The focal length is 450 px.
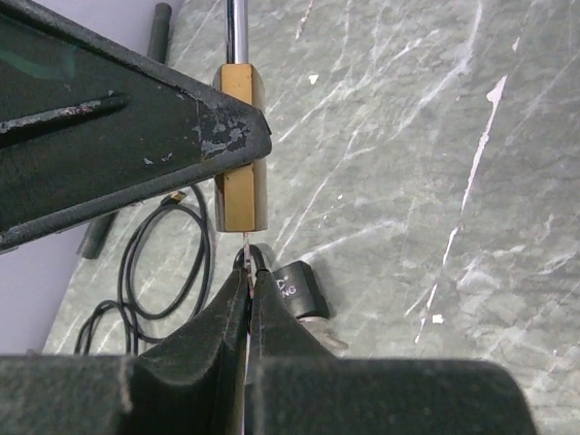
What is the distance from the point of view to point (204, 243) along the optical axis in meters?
0.461

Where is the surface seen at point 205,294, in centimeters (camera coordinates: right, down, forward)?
(-8.4, 7.6, 43.9)

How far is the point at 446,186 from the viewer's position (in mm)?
322

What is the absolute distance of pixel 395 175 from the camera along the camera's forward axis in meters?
0.350

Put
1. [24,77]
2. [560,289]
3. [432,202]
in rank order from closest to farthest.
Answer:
1. [24,77]
2. [560,289]
3. [432,202]

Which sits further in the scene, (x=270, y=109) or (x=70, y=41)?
(x=270, y=109)

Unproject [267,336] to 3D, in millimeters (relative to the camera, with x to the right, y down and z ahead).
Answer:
(-5, 23, 87)

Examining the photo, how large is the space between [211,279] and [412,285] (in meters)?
0.207

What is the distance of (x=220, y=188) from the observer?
12.1 cm

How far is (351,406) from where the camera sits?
0.101 feet

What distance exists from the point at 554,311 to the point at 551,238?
4.3cm

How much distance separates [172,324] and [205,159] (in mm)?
383

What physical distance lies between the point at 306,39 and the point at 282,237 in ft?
0.701

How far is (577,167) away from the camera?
0.899ft

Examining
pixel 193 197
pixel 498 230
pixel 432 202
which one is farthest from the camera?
pixel 193 197

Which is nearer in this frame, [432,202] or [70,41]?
[70,41]

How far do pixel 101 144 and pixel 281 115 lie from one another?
1.187ft

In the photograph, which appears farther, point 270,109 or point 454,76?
point 270,109

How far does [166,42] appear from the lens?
65.2 cm

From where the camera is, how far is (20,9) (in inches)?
3.68

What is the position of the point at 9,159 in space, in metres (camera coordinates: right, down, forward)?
(-0.064, -0.013, 0.098)

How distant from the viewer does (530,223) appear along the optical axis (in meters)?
0.280

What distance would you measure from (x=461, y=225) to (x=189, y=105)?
0.245m
